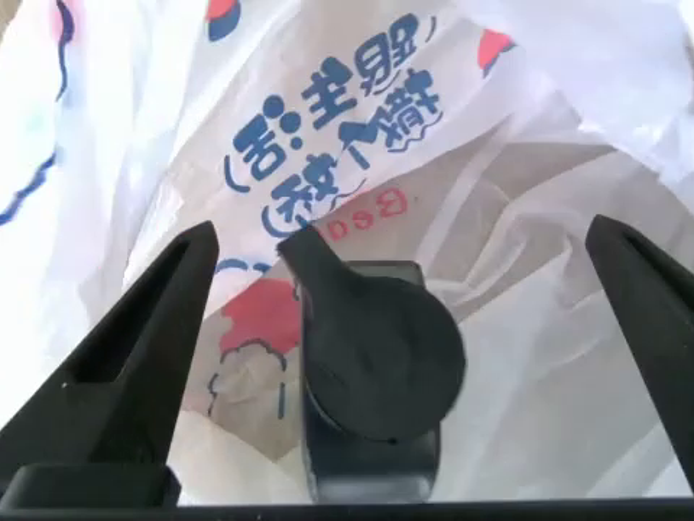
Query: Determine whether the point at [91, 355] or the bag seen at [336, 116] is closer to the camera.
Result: point at [91, 355]
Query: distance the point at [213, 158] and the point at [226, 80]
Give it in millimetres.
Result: 29
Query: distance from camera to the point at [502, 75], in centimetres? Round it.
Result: 24
